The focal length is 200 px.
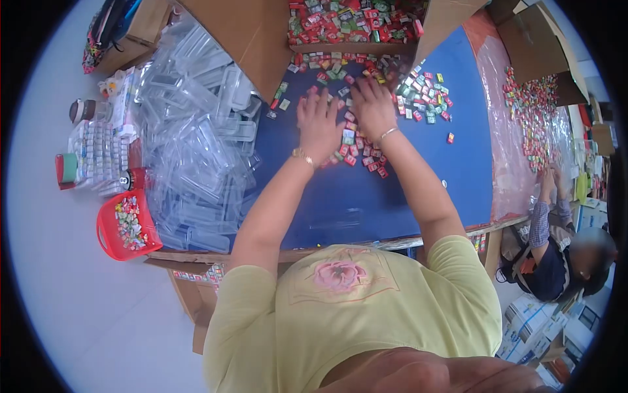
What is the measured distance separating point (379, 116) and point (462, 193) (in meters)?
0.342

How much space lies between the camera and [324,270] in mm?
294

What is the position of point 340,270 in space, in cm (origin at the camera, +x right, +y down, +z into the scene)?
(3.7, 10.5, 28.5)

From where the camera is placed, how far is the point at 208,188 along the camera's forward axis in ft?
1.480

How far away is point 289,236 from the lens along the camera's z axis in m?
0.501

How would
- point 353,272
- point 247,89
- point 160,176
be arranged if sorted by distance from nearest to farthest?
point 353,272
point 247,89
point 160,176

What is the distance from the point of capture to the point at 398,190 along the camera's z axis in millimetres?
470

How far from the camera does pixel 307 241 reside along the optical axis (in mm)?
499

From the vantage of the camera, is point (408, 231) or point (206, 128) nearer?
point (206, 128)

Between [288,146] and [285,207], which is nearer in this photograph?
[285,207]

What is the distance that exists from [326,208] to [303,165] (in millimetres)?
138

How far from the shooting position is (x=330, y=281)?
0.269 metres

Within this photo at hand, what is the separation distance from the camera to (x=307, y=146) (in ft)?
1.293

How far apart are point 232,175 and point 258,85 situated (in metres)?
0.227

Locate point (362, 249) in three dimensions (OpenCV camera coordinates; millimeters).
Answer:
(92, 96, 378)

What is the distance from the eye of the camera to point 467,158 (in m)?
0.440

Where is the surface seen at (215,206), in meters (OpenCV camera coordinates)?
(-0.255, 0.017, 0.470)

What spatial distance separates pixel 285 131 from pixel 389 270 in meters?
0.391

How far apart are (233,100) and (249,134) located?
8.9 centimetres

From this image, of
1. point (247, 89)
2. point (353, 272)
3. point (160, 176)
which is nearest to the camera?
point (353, 272)

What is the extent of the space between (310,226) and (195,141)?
0.347 meters

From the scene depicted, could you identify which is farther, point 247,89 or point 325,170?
point 325,170

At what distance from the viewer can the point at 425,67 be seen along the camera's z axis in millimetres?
400
